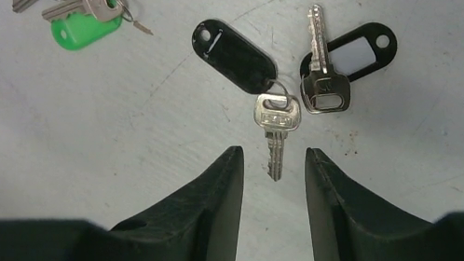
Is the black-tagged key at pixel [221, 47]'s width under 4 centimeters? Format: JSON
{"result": true}

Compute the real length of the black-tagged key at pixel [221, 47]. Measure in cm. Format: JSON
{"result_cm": 4.8}

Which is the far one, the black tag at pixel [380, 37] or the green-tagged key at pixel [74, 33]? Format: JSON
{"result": "green-tagged key"}

